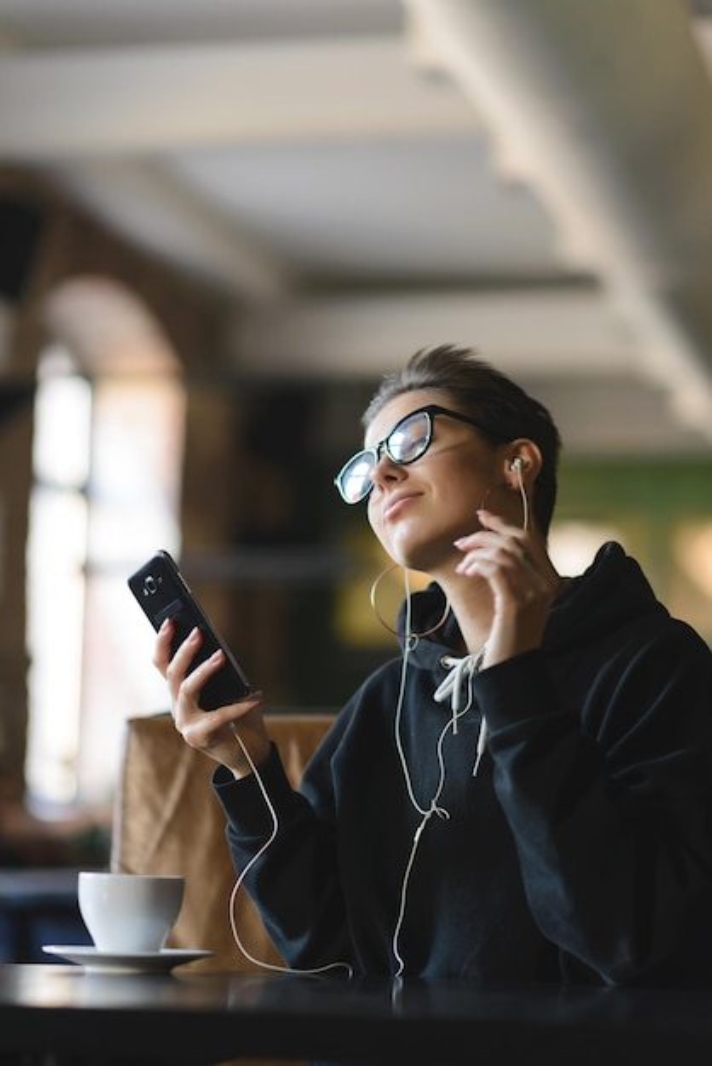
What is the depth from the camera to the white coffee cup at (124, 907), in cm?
231.3
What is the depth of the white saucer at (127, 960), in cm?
228.2
